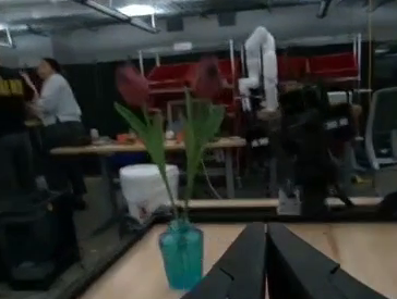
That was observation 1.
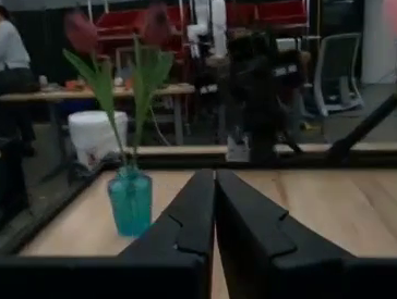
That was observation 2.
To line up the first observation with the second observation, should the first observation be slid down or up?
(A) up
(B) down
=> (A) up
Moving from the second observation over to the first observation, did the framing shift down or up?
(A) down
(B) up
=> (B) up
